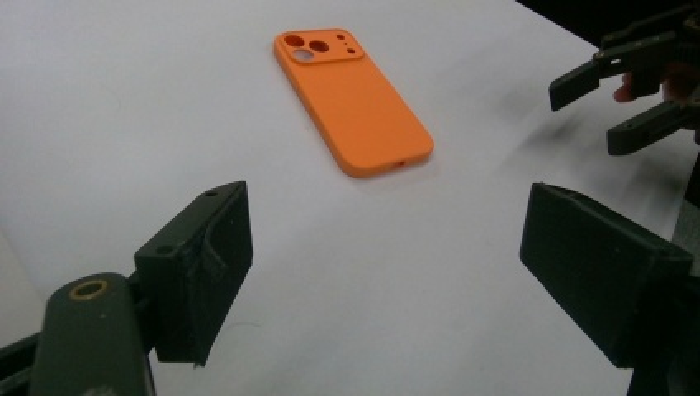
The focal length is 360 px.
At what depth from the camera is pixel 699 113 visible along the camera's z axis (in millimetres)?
216

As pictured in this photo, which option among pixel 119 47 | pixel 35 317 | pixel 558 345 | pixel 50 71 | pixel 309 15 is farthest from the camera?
pixel 309 15

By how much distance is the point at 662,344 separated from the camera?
0.07m

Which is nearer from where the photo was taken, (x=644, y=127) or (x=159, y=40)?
(x=644, y=127)

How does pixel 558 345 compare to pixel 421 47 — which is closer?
pixel 558 345

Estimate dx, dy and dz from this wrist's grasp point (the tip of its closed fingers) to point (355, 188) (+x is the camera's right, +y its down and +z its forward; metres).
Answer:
(-0.006, -0.012, 0.122)

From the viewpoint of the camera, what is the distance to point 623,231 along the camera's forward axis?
2.84 inches

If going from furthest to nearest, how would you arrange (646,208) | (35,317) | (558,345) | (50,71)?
1. (646,208)
2. (50,71)
3. (558,345)
4. (35,317)

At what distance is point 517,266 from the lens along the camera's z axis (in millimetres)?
226

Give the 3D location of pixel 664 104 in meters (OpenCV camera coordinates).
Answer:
(0.196, -0.057, 0.220)

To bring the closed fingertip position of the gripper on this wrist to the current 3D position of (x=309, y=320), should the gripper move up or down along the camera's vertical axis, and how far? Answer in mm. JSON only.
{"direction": "down", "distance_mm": 55}

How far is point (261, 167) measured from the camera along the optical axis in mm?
227

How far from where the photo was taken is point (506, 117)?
31.8cm

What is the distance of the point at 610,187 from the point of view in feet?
0.95

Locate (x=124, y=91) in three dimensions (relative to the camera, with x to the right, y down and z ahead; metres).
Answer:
(-0.151, -0.071, 0.239)

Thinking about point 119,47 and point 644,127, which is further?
point 119,47

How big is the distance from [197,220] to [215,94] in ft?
0.67

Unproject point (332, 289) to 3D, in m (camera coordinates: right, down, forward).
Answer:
(-0.008, 0.049, 0.191)

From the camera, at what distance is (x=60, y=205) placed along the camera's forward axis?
0.605ft

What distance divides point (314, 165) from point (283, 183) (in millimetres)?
26

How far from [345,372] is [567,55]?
0.43m

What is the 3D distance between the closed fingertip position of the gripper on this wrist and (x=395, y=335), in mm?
98

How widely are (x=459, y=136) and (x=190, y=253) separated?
259 millimetres

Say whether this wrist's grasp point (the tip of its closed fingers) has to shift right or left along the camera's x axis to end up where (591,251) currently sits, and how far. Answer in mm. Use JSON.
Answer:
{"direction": "right", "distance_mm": 44}

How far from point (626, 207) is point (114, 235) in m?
0.35

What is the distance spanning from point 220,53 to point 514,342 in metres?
0.29

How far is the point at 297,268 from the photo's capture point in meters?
0.19
